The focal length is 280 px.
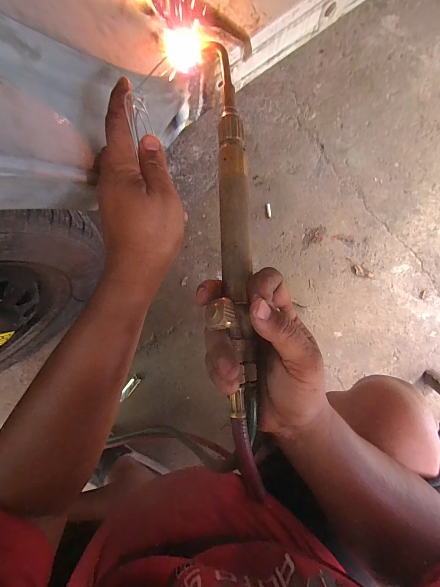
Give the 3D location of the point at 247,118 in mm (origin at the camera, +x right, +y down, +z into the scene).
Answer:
(74, -467, 754)

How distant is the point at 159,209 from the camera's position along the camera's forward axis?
0.24 m

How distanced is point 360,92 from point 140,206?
0.80 meters

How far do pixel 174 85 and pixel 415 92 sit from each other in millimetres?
727

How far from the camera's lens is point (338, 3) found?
40.1 centimetres

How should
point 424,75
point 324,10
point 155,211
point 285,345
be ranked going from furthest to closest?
1. point 424,75
2. point 324,10
3. point 155,211
4. point 285,345

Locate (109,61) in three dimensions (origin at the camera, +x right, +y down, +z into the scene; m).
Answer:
(-0.105, -0.219, 0.266)

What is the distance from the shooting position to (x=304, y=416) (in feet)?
0.76

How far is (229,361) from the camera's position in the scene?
0.712 feet

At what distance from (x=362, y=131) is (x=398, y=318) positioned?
49.5cm

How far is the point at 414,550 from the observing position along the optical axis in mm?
260

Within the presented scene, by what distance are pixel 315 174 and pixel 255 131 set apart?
197mm

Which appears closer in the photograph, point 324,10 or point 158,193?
point 158,193

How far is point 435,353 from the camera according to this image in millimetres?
718

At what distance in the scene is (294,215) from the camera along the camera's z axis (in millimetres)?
743

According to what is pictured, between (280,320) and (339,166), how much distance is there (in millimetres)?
681

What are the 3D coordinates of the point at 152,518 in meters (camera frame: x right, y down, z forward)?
(-0.080, 0.267, 0.334)

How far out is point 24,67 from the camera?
216 mm

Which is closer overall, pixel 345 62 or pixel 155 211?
pixel 155 211

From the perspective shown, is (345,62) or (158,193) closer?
(158,193)

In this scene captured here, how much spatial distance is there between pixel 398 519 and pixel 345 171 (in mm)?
729

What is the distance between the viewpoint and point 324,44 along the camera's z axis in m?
0.75

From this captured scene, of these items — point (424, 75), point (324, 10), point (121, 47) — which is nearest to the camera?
point (121, 47)
